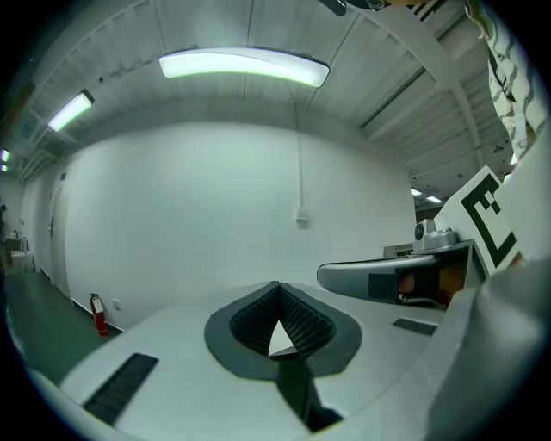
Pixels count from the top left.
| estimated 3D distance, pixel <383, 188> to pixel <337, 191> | 79cm |
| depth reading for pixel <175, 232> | 82cm |
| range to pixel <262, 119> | 109cm |
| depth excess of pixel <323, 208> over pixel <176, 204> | 25cm |
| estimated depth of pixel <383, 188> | 133cm |
